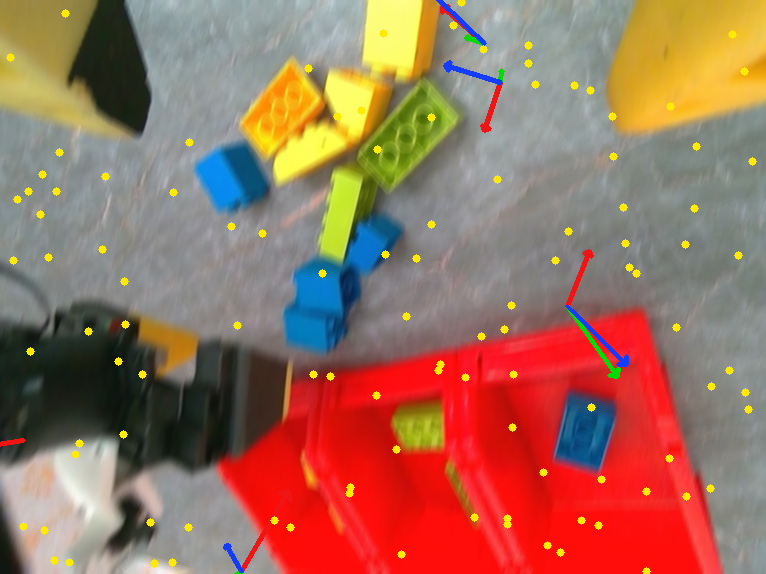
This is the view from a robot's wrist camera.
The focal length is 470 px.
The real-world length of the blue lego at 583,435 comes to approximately 5 centimeters.
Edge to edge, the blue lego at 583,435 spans 3 centimeters.
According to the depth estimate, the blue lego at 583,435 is 32 centimeters from the camera.
